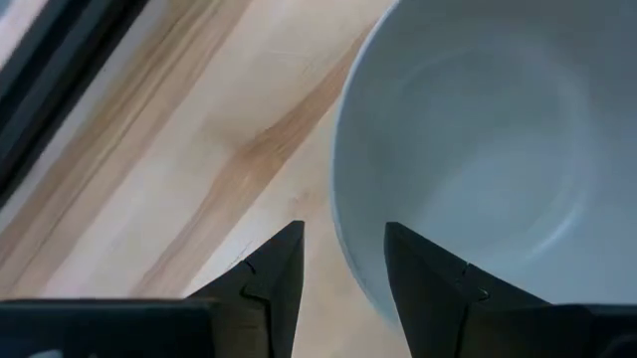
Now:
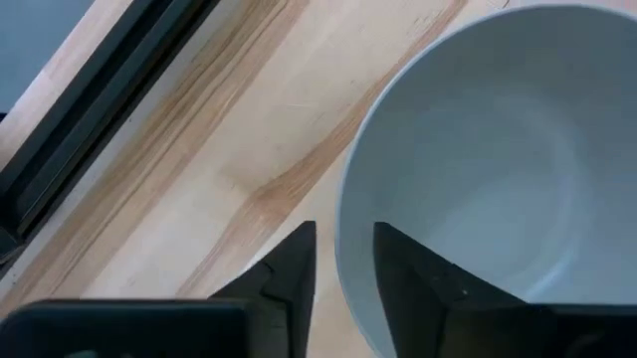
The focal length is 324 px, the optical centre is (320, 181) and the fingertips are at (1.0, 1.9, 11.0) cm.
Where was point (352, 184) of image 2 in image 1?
[343, 144]
